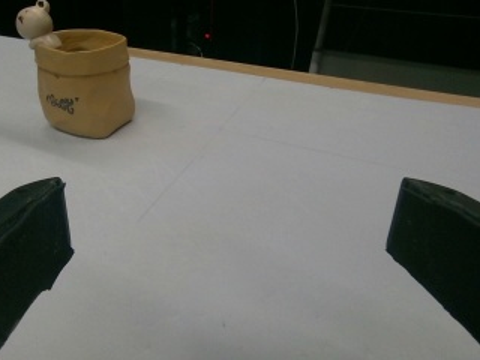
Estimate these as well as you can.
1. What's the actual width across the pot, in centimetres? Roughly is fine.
8cm.
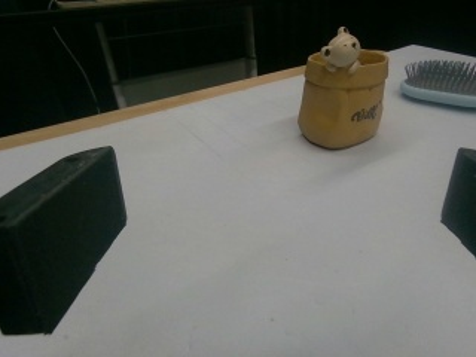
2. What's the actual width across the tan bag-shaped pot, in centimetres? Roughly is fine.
7cm.
